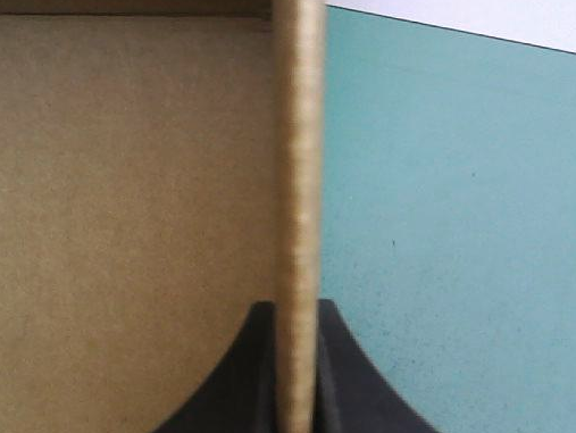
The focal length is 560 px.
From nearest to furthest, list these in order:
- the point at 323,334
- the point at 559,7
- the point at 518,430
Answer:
the point at 323,334
the point at 518,430
the point at 559,7

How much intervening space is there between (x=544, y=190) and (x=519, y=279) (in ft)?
0.25

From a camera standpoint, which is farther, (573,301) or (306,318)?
(573,301)

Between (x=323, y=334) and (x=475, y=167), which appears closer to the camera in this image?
(x=323, y=334)

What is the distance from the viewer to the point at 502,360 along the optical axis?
0.40 meters

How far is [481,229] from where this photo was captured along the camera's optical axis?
1.440 ft

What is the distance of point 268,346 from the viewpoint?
9.8cm

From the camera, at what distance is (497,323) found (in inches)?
16.21

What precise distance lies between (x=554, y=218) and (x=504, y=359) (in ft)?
0.38

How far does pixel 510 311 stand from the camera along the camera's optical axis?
0.41 metres

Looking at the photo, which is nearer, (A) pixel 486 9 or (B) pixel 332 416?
(B) pixel 332 416

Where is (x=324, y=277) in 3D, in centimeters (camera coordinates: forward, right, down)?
(43.8, 2.8, 4.8)

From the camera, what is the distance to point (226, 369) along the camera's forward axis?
3.56 inches

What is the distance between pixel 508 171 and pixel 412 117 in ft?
0.29

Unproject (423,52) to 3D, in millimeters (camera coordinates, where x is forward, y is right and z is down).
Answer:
(506, 123, -149)

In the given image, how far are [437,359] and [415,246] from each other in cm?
8.6

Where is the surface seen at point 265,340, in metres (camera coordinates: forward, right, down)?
(0.100, -0.004, 0.022)

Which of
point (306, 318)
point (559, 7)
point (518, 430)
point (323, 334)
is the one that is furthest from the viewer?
point (559, 7)

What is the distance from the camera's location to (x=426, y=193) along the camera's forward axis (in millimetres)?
455

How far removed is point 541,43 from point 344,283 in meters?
0.28

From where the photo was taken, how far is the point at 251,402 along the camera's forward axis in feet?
0.27

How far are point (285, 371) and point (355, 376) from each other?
1.5 cm

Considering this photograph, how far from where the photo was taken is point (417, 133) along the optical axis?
0.48 metres
